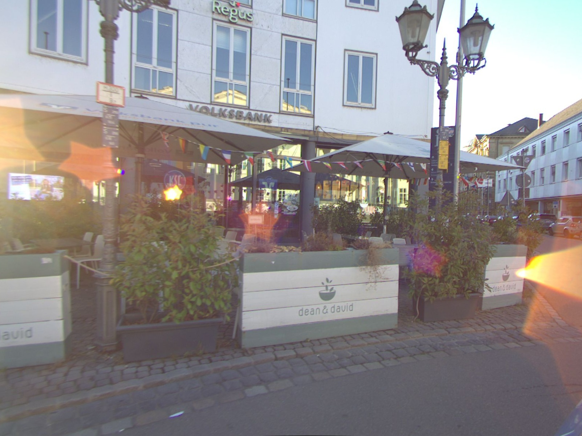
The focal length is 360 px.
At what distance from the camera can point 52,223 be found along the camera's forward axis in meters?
8.08

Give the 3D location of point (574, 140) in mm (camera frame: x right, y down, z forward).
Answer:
(30409, -8006, 37110)

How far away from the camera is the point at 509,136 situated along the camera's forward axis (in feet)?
232

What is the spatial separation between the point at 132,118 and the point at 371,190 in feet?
177

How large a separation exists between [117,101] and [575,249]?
18274mm

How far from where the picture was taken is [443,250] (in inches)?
183

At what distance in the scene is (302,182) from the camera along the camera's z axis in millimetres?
13315

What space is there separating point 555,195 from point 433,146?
46.0 metres

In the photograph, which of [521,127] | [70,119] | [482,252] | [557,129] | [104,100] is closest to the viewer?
[104,100]

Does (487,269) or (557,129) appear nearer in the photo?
(487,269)

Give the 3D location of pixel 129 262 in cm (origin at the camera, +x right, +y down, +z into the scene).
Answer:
(-150, 40, 346)

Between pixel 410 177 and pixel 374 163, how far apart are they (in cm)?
189

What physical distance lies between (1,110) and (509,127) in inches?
3356

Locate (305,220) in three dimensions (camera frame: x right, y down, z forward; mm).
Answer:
(533, 77, 13134)

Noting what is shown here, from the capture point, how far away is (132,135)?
6.68 meters

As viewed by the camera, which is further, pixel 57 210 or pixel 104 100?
pixel 57 210

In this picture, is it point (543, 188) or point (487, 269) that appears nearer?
point (487, 269)

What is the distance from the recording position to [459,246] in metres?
4.62

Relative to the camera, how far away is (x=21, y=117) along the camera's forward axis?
5904 millimetres

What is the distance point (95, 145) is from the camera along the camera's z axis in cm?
826

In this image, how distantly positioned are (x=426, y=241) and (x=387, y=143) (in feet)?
9.78

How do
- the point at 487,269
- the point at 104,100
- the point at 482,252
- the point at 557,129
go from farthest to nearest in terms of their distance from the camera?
the point at 557,129
the point at 487,269
the point at 482,252
the point at 104,100

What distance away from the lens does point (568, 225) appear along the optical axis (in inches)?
1006
